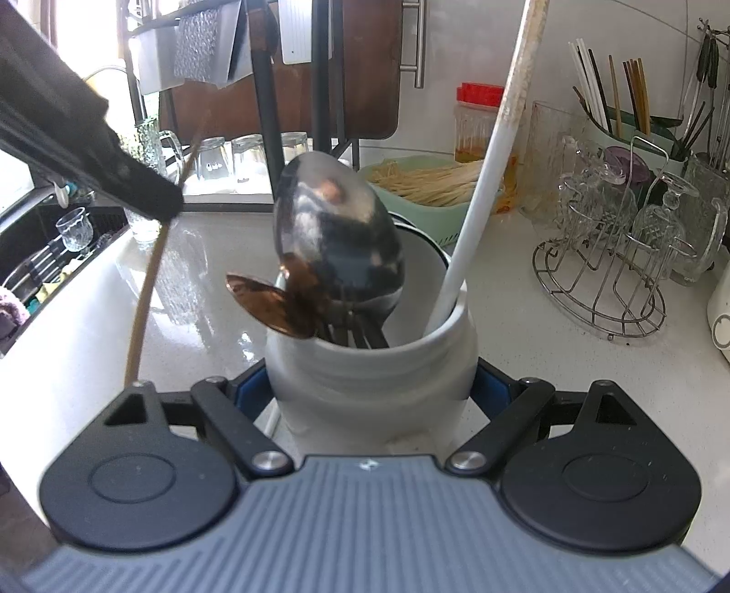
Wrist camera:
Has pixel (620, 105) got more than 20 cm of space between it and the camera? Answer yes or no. yes
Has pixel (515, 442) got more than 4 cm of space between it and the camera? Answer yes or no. yes
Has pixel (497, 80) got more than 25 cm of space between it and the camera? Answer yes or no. yes
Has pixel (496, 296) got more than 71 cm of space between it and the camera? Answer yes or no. no
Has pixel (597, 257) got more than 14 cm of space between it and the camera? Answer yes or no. yes
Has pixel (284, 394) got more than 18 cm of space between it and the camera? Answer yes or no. no
